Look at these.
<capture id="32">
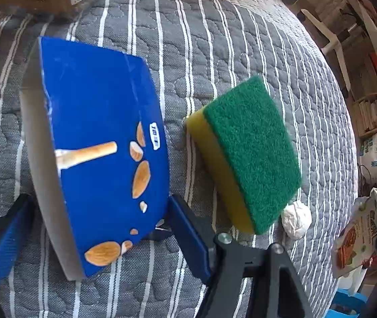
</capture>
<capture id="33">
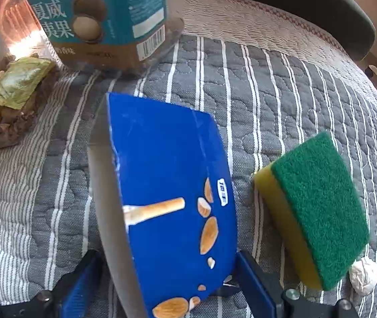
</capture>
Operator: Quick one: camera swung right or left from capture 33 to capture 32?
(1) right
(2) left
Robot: (1) right
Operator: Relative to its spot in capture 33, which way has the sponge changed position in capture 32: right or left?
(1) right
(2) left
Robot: (2) left
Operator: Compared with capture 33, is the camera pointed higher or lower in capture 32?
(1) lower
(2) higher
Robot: (1) lower
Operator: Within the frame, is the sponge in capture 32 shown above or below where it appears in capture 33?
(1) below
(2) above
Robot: (2) above
